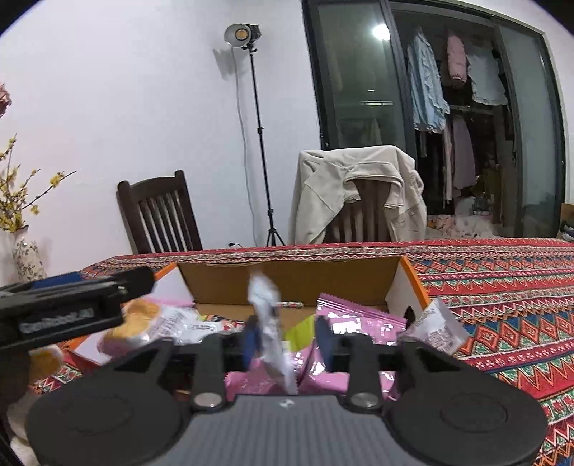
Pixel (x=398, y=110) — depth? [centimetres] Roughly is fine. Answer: 159 cm
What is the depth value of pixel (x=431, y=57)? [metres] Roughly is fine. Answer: 1.66 m
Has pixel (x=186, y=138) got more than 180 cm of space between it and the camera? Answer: No
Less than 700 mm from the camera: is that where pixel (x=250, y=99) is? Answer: No
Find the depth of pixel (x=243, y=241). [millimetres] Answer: 1700 mm
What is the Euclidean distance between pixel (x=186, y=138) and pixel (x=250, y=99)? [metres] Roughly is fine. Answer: 0.66 m
